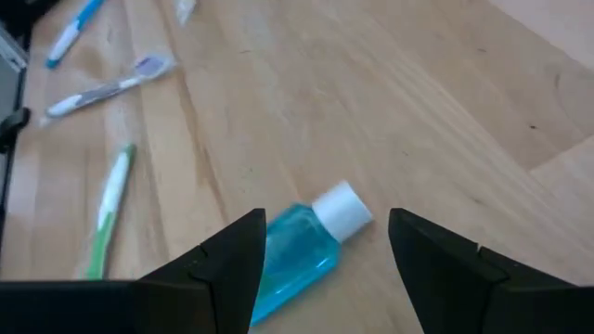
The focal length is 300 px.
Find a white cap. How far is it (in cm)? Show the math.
Location: (343, 213)
Edge pixels: (327, 193), (356, 231)
Size in pixels = √((356 - 327)² + (231 - 193)²) = 48 px
Actual size ≈ 2.3 cm
Depth = focal length · actual size / size in pixels = 300 · 2.3 / 48 = 14.4 cm
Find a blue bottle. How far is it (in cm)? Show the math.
Location: (308, 231)
Edge pixels: (275, 218), (317, 278)
Size in pixels = √((317 - 275)² + (278 - 218)²) = 73 px
Actual size ≈ 3.5 cm
Depth = focal length · actual size / size in pixels = 300 · 3.5 / 73 = 14.4 cm
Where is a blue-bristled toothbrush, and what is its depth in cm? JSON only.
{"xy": [71, 32], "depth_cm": 38.1}
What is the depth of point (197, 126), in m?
0.225
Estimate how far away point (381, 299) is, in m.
0.131
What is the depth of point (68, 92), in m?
0.340
